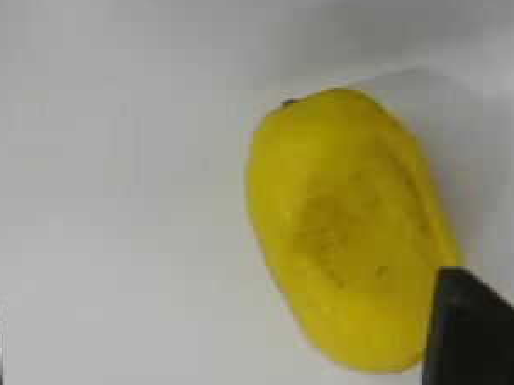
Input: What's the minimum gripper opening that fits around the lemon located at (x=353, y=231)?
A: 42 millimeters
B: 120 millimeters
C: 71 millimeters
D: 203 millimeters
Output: A
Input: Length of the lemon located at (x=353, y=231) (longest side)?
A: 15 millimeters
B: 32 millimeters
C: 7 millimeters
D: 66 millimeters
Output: D
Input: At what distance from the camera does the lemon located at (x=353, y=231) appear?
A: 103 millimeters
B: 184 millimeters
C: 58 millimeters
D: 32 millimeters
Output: B
